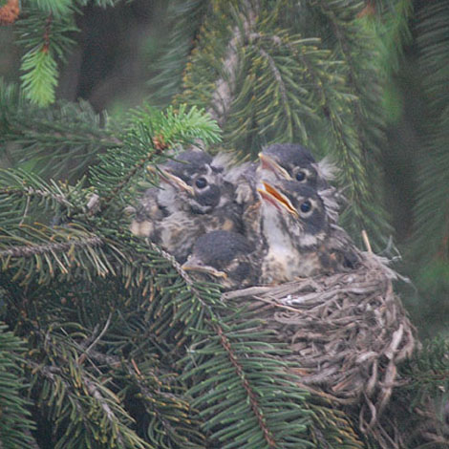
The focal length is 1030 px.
Prompt: Give the depth of the bird nest relative to the camera.
A. 323 mm
B. 592 mm
Response: B.

Prompt: If I drew a straight line from the bird nest at (339,332) to the spot at (247,92), how long would it be?
A. 420 mm
B. 165 mm
C. 263 mm
Response: B.

Prompt: Please determine how far apart the spot at (0,331) and the spot at (444,386) are.
A. 233 mm
B. 431 mm
Response: A.

